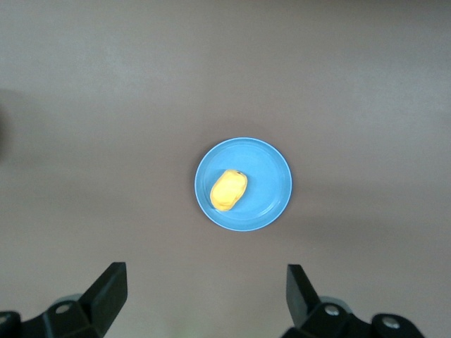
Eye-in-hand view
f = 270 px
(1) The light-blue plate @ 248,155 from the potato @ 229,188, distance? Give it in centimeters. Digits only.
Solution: 8.5
